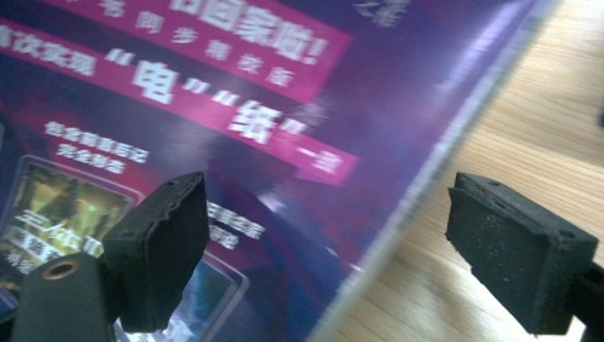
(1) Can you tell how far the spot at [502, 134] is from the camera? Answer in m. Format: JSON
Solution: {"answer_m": 0.149}
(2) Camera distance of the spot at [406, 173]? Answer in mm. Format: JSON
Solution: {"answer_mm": 109}
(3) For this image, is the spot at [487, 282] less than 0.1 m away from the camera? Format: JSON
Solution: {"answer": true}
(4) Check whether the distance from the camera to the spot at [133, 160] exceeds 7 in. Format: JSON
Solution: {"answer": false}
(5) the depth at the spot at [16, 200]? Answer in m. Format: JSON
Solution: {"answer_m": 0.117}
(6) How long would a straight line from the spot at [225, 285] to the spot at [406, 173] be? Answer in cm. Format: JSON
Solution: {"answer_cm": 7.3}
